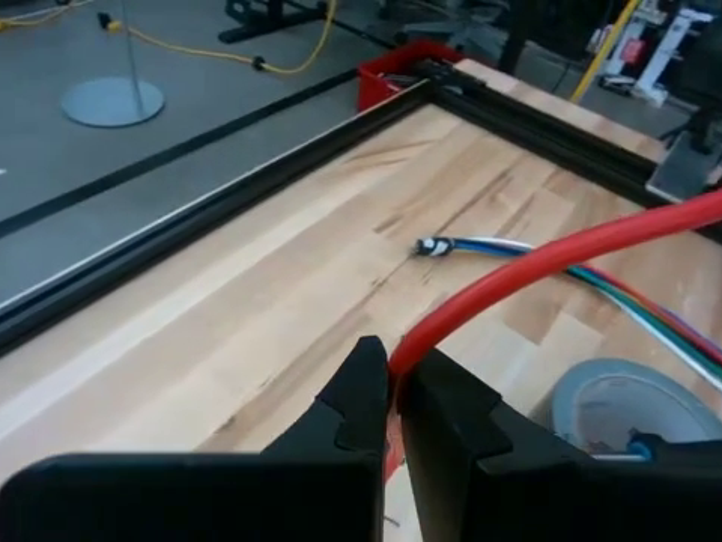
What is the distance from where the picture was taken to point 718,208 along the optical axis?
0.088 m

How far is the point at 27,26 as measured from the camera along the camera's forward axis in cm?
244.7

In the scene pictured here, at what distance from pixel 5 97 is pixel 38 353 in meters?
2.246

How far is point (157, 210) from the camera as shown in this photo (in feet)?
5.464

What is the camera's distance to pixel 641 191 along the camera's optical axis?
567 millimetres

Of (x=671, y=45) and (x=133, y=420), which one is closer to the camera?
(x=133, y=420)

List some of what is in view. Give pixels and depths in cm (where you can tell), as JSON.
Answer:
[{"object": "grey tape roll", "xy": [626, 410], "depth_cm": 27.9}, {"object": "thin red cord", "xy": [573, 247]}]

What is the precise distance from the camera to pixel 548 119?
0.640 metres

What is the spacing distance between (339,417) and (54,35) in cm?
310.8

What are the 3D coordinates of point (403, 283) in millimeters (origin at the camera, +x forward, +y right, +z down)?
(420, 36, 11)

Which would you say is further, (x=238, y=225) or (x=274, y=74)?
(x=274, y=74)

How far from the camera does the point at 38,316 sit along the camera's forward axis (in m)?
0.319

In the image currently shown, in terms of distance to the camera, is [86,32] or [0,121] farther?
[86,32]

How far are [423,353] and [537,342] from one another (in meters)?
0.338

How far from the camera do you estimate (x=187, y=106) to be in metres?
2.181

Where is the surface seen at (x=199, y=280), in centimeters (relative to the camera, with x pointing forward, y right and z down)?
(38.3, -13.0, 0.8)

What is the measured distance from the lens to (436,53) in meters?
2.559

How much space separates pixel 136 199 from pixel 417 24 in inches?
85.73
